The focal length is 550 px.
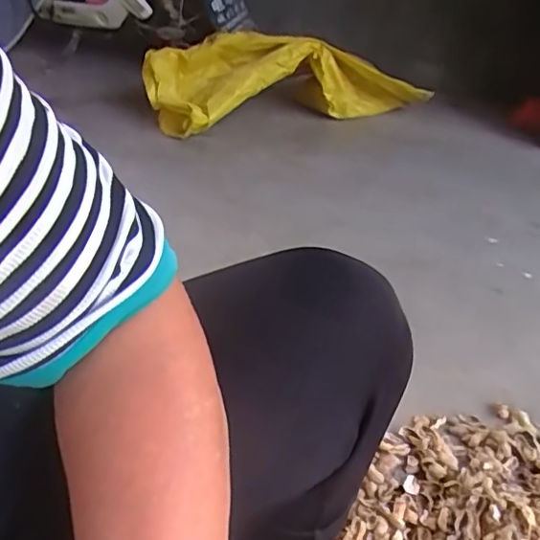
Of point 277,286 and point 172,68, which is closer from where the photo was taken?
point 277,286

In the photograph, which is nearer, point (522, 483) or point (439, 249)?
point (522, 483)

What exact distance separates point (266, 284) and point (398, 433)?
0.462m

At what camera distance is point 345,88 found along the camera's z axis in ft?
5.769

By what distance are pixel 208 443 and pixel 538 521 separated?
0.530 meters

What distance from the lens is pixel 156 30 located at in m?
2.041

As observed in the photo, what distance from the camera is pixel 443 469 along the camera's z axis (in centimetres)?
69.2

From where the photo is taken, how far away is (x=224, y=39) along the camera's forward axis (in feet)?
5.566

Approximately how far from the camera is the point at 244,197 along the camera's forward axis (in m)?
1.430

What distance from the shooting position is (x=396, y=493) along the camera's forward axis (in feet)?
2.164

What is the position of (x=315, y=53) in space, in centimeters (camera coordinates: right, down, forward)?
(13.5, -64.3, 164.3)

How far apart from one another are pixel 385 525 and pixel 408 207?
88.1cm

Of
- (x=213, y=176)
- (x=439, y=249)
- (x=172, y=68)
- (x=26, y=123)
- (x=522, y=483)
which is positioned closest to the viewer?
(x=26, y=123)

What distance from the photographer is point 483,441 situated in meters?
0.729

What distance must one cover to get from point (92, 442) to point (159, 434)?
0.112 feet

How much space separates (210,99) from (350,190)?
0.508 meters

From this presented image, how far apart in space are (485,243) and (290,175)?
67.2 cm

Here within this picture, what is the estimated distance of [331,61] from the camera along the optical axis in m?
1.688

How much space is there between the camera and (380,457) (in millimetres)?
714

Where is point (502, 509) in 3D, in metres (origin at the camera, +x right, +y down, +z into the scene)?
(0.262, 0.271, 0.626)

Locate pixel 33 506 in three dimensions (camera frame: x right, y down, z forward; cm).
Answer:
(-14.2, 14.2, 33.3)

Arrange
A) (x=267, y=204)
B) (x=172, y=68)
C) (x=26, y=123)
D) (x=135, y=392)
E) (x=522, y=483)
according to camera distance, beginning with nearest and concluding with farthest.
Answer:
(x=26, y=123) → (x=135, y=392) → (x=522, y=483) → (x=267, y=204) → (x=172, y=68)

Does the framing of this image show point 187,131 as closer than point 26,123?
No
